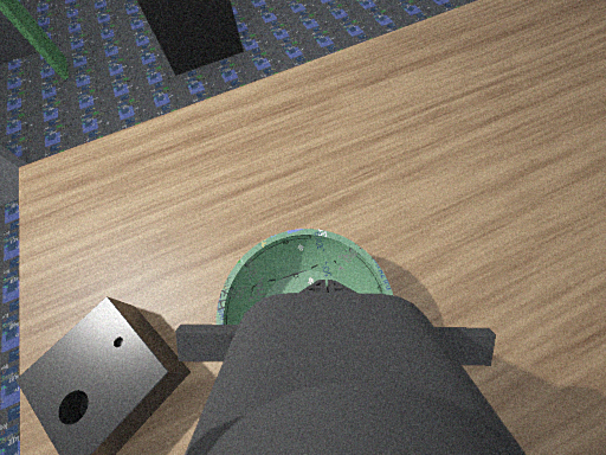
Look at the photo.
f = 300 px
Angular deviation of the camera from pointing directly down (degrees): 26 degrees
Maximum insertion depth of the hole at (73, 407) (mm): 18 millimetres
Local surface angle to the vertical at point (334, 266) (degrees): 37 degrees
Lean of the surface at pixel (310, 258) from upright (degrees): 37 degrees
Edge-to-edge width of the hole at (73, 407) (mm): 18 millimetres
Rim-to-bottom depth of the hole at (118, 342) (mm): 4 millimetres
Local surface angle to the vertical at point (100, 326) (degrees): 90 degrees
